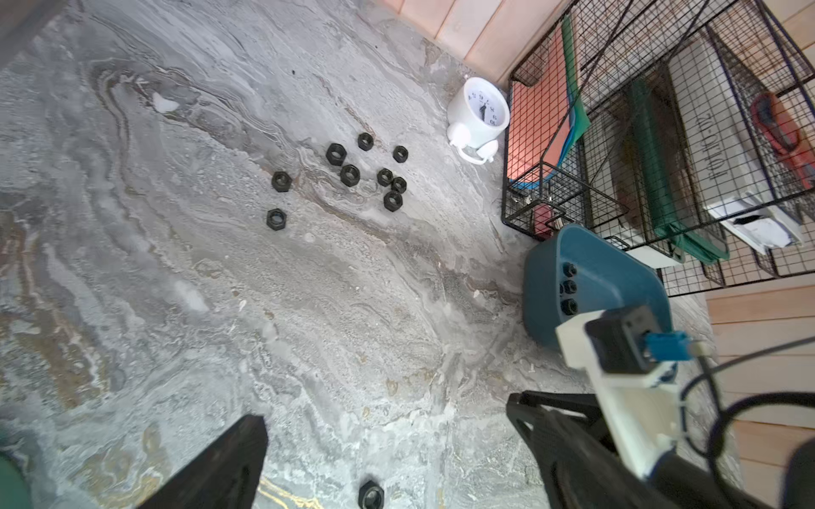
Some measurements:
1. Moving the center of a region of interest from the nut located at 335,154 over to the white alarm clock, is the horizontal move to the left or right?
right
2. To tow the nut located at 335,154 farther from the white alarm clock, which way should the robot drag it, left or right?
left
